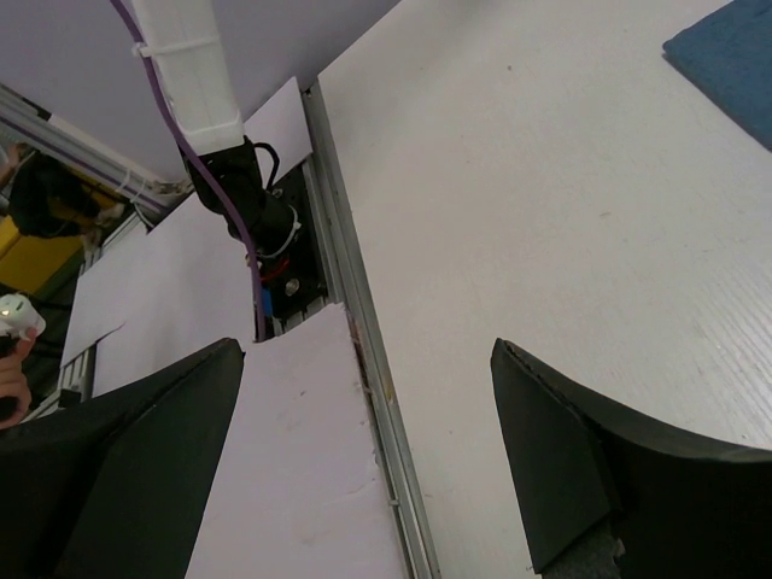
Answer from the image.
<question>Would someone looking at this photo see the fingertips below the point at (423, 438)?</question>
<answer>No</answer>
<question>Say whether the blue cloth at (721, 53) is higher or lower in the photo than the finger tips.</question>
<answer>Higher</answer>
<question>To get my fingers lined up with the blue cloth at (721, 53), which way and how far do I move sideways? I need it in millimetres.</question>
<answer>240 millimetres to the right</answer>
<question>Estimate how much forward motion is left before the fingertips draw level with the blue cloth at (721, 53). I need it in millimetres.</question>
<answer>Around 259 millimetres</answer>
